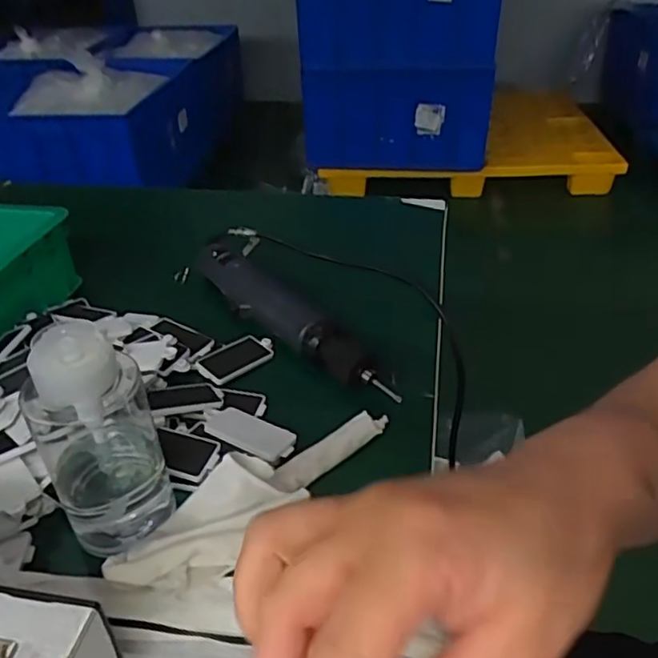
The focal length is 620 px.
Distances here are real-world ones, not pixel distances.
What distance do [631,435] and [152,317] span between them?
41.3cm

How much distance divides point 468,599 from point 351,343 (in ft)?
1.04

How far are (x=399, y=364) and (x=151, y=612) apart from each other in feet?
0.84

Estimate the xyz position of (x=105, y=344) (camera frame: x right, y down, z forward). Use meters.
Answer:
(-0.118, 0.008, 0.327)

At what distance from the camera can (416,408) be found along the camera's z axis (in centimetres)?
45.9

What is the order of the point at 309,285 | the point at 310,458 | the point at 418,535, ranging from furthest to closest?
the point at 309,285, the point at 310,458, the point at 418,535

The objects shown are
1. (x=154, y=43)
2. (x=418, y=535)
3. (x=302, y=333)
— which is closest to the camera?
(x=418, y=535)

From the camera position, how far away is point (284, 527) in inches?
8.26

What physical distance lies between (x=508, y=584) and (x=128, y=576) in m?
0.23

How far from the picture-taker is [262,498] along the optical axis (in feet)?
1.22

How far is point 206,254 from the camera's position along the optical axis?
0.59 m

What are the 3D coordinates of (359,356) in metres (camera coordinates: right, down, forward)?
(0.023, 0.022, 0.484)

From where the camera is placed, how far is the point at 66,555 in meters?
0.37

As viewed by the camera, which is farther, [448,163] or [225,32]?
[225,32]

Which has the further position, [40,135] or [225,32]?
[225,32]

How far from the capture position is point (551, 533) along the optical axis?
18.7cm

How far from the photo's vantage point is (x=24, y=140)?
1.74 m

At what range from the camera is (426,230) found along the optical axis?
2.453 ft

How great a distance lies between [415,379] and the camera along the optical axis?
1.597 ft

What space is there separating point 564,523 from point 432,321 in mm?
380

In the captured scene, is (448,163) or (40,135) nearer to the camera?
(40,135)

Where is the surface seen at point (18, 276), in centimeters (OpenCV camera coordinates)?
(-26.9, -4.5, 53.6)

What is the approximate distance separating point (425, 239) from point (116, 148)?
1286 millimetres
